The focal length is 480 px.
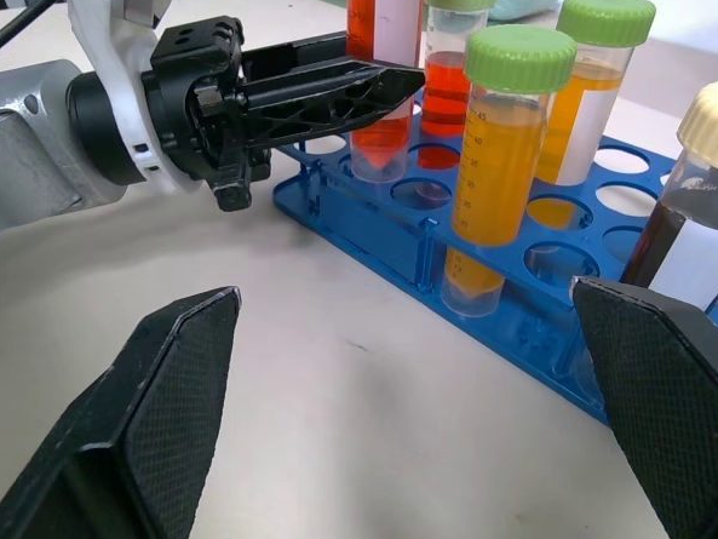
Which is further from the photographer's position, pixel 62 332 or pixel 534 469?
pixel 62 332

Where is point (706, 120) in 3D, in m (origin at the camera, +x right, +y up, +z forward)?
(0.089, 0.038, 0.122)

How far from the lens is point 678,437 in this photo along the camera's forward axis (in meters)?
0.068

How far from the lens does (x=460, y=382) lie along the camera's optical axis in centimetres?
19.8

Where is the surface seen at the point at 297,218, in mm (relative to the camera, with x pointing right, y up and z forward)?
(-35, 29, 274)

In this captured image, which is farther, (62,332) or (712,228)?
(62,332)

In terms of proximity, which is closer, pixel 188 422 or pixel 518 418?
pixel 188 422

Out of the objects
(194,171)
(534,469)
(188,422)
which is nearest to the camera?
(188,422)

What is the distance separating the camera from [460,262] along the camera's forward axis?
20.6 cm

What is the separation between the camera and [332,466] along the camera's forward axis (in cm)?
16.9

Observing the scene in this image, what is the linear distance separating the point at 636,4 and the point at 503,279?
0.123 m

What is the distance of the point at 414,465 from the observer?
0.170 m

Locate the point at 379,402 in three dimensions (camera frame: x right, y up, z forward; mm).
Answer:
(8, -53, 189)

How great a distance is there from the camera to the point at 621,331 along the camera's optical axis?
0.274 ft

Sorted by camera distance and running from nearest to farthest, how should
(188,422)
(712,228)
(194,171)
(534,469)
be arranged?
(188,422)
(712,228)
(534,469)
(194,171)

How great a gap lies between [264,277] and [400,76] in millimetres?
116

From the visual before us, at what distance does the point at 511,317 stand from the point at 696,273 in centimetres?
8.3

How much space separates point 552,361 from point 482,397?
3.4cm

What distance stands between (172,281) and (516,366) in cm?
16.8

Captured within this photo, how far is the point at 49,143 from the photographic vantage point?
0.186 meters

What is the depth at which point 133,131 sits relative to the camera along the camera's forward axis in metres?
0.187

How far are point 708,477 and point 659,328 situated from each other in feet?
0.069

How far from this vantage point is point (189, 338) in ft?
0.247
